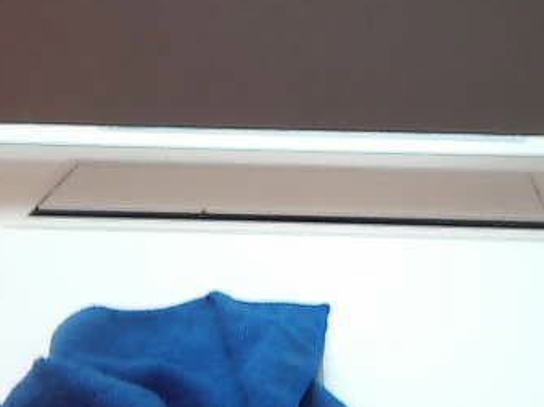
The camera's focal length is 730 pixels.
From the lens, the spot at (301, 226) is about 52 centimetres away.
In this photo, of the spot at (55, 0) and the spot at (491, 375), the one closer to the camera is the spot at (491, 375).
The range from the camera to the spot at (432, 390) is 36 centimetres.
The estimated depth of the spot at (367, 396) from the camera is 36 centimetres.
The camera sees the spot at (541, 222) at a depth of 51 centimetres.
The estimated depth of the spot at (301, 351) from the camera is 37 centimetres.
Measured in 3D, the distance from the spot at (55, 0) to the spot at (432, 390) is 43 centimetres.
